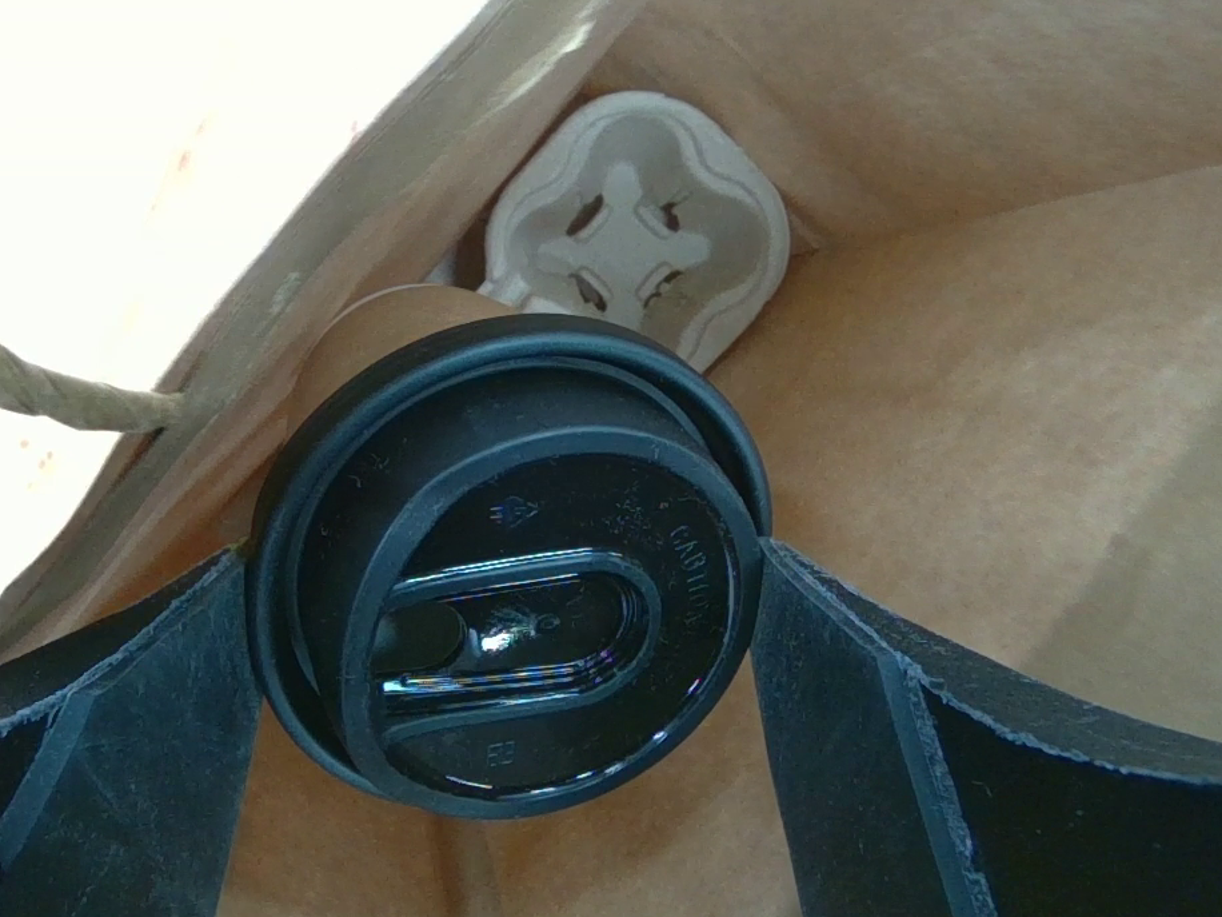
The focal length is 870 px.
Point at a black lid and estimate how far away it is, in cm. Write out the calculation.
Location: (515, 498)
Edges: (257, 524), (755, 605)
Size in pixels = √((755 - 257)² + (605 - 524)²) = 505 px
True size ≈ 7.7 cm
Depth = focal length × true size / size in pixels = 870 × 7.7 / 505 = 13.3 cm
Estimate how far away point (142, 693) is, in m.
0.092
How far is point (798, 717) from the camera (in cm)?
12.0
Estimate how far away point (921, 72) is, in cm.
24.9
